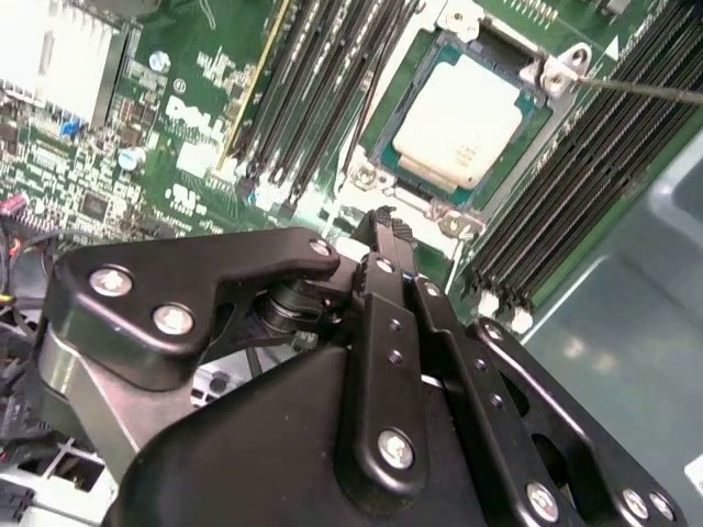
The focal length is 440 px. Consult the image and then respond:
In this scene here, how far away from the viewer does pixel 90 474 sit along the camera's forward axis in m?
0.201

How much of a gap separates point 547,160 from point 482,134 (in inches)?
1.37

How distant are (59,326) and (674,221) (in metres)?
0.210

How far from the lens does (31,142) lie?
0.196 meters

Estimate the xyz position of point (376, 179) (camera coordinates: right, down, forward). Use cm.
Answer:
(1.2, -3.6, 19.2)

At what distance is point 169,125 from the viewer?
190 millimetres

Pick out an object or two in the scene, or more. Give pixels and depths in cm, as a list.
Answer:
- cpu (457,122): 18.0 cm

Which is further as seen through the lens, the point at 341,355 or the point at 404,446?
the point at 341,355

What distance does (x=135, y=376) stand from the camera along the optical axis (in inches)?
2.63

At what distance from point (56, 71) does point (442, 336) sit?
182mm

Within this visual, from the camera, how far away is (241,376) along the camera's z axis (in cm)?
26.9

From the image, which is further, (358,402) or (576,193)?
(576,193)

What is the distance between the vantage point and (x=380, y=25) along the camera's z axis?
0.550 ft

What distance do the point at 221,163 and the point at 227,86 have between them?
33 millimetres

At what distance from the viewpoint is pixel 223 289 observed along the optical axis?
8.8cm

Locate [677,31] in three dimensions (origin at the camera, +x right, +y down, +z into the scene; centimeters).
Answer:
(12.4, -8.7, 16.4)

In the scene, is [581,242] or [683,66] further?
[581,242]

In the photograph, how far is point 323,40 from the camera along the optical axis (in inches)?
6.69
